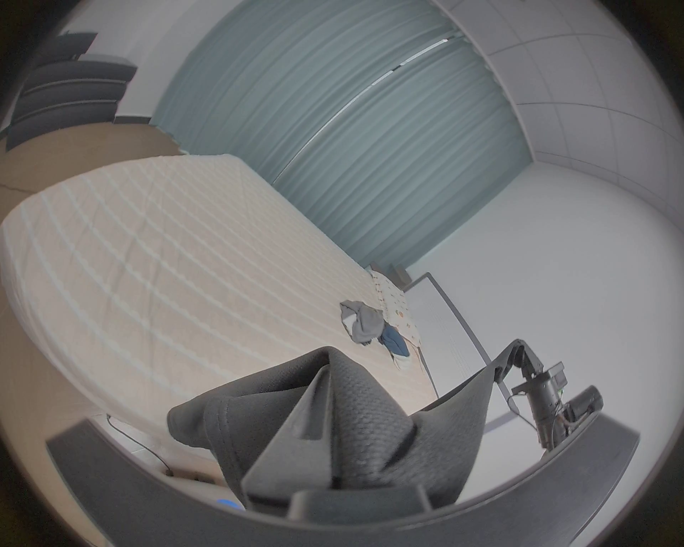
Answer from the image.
From where the picture was taken, the spot at (380,114) is about one hundred twenty-six centimetres away.
The camera sees the spot at (334,102) at a depth of one hundred nineteen centimetres.
The distance from the camera to the spot at (477,327) is one hundred thirteen centimetres.
